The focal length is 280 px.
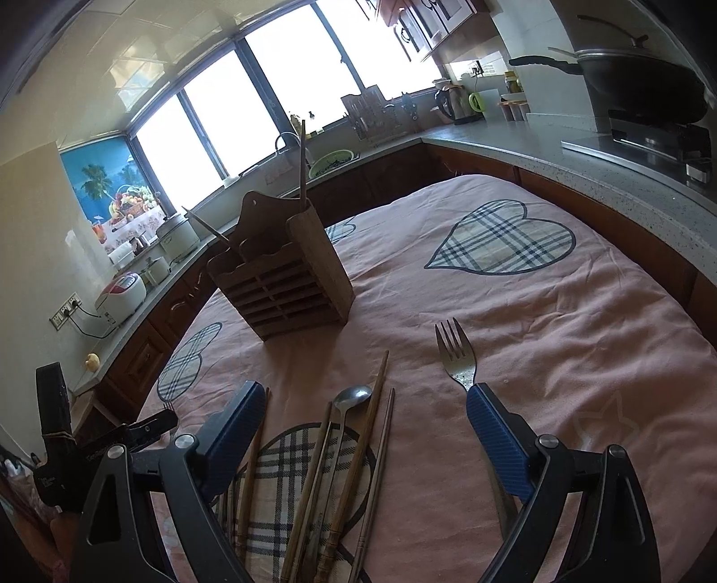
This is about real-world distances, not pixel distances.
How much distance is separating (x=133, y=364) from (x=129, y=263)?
96.8 centimetres

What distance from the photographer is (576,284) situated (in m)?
0.201

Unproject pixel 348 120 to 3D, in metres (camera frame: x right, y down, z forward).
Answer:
(-0.120, -1.458, 1.799)

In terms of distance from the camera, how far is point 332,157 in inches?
66.07

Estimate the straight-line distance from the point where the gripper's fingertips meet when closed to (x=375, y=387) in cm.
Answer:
10.2

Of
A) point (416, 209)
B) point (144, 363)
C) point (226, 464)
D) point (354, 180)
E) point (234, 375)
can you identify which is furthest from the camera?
point (354, 180)

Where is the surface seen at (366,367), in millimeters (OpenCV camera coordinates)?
(2, 56, 255)

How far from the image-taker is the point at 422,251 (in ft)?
1.215

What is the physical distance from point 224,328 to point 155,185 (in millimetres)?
2496

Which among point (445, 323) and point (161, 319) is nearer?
point (445, 323)

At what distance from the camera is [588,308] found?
0.581 feet

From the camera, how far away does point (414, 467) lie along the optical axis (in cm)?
16.1

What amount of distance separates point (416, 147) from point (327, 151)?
0.935 meters

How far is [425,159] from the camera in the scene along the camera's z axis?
4.505ft

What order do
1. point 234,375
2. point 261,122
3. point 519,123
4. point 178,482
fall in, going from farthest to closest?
1. point 261,122
2. point 519,123
3. point 234,375
4. point 178,482

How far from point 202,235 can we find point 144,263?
82.9 cm

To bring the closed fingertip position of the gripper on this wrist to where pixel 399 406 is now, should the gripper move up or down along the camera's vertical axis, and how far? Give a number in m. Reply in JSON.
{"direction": "down", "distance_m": 0.041}

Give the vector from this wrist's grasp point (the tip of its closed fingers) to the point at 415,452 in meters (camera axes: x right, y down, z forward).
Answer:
(0.034, 0.063, 0.040)

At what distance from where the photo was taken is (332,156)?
1.678 meters

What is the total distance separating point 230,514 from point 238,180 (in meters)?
2.479

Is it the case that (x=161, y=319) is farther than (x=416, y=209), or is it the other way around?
(x=161, y=319)

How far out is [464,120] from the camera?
3.883 ft

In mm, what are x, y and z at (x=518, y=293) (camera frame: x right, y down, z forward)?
(145, -13, 231)

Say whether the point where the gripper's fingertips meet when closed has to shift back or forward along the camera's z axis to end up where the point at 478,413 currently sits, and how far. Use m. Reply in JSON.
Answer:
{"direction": "back", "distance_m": 0.031}

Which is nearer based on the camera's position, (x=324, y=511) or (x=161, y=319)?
(x=324, y=511)

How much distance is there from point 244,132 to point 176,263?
130.9 cm

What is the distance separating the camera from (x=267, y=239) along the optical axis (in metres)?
0.317
